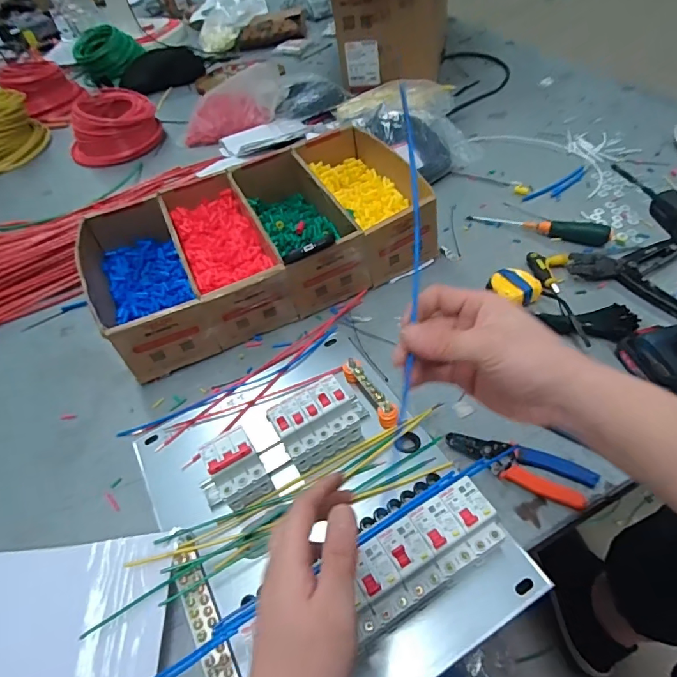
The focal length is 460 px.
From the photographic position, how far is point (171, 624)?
1.547ft

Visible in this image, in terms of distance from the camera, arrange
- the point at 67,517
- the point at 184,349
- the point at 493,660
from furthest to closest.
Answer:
the point at 493,660 > the point at 184,349 > the point at 67,517

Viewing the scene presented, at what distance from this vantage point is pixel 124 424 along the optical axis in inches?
25.66

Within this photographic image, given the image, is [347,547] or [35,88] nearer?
[347,547]

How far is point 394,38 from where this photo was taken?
3.761ft

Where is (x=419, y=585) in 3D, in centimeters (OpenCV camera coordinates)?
(7.4, 22.6, 42.4)

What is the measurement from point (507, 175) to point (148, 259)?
71.7 cm

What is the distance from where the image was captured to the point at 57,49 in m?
1.922

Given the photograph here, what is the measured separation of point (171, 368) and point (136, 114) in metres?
0.885

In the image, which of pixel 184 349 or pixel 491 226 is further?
pixel 491 226

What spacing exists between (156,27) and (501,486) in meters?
2.193

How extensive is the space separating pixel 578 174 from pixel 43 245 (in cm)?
107.0

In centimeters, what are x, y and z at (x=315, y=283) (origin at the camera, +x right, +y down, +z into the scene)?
(-3.4, -8.3, 69.7)

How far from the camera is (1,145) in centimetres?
129.0

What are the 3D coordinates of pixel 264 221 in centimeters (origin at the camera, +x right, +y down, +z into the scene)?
(-13.3, -20.8, 82.9)

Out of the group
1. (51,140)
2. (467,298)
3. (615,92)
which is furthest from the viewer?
(51,140)

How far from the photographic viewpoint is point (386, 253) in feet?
2.397

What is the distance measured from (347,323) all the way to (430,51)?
84.7 cm

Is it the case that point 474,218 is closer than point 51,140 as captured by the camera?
Yes

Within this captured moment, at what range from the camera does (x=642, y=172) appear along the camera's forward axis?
0.883 meters

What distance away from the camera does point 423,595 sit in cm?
42.2

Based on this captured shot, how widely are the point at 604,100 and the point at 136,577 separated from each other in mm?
1280

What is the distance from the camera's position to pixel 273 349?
705mm
